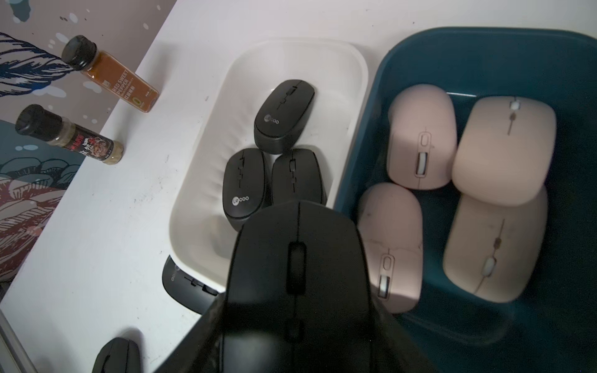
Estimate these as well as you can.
Question: Numbering them 1 and 2 from the right in this photo, which gets number 1, the small bottle located at (88, 60) or the black mouse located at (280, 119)?
Answer: The black mouse

Question: In the image, which direction should the black mouse be nudged to increase its distance from the small bottle located at (88, 60), left or right?
Answer: Right

Question: A horizontal line sweeps up the photo from the bottom edge. Which of the black mouse or the small bottle located at (88, 60) does it touch first?
Answer: The black mouse

